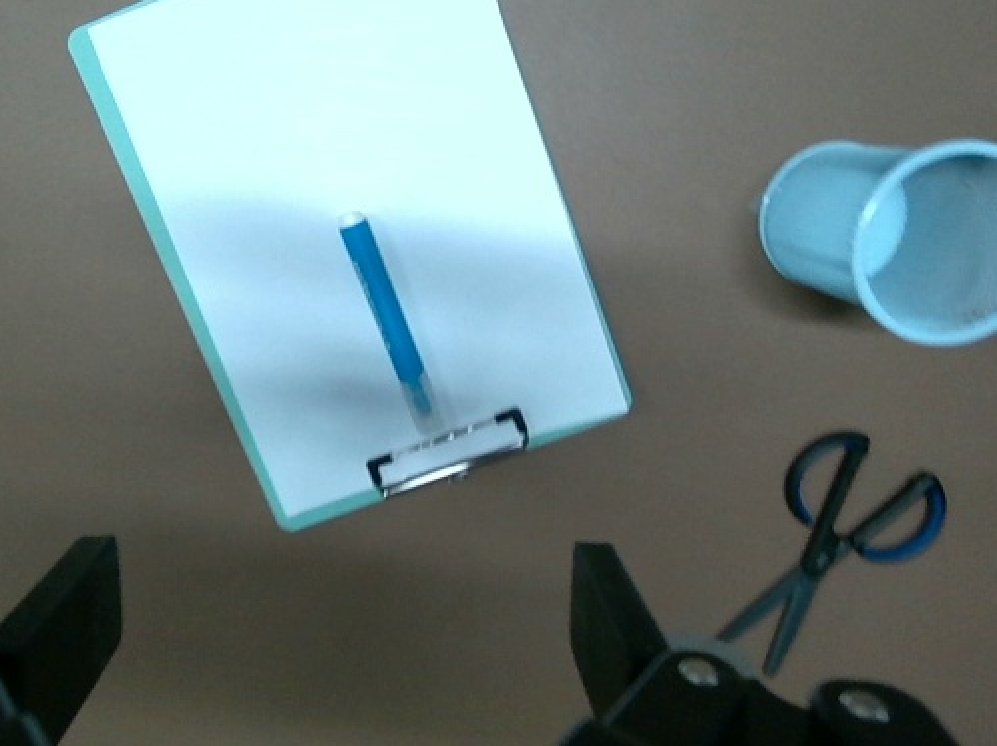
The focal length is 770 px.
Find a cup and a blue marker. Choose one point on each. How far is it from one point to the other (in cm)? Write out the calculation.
Cup: at (920, 237), depth ~ 40.5 cm
Blue marker: at (357, 237), depth ~ 41.7 cm
Offset across the image ~ 29.9 cm
Depth offset = 41.7 - 40.5 = 1.2 cm
Distance = sqrt(offset across the image**2 + depth offset**2) = sqrt(29.9**2 + 1.2**2) = 29.9 cm
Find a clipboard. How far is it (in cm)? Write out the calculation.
Pixel: (331, 74)
Edges: (176, 289), (542, 142)
Apparent size = sqrt((542 - 176)**2 + (289 - 142)**2) = 394 px
True size ~ 22.0 cm
Depth = focal length * true size / apparent size = 770 * 22.0 / 394 = 43.0 cm
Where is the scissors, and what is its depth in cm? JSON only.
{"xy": [826, 548], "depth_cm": 45.7}
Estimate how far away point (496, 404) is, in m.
0.446
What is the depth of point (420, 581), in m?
0.470
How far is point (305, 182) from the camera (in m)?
0.425
